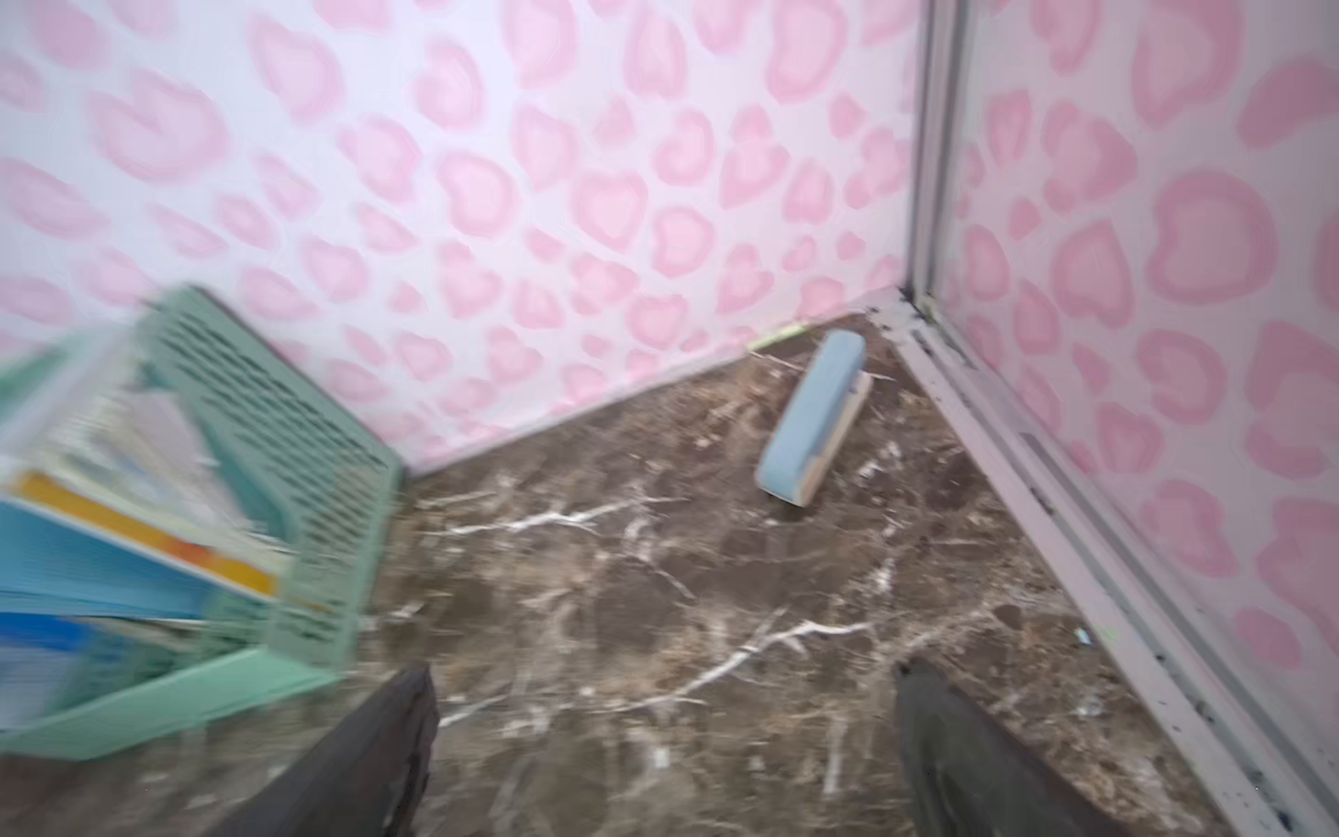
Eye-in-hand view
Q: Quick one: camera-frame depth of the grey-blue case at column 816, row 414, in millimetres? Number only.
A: 393
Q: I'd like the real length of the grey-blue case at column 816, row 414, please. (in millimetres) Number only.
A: 151
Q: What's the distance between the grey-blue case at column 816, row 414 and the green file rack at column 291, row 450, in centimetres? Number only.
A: 51.7
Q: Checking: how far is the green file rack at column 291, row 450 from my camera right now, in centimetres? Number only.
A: 47.9
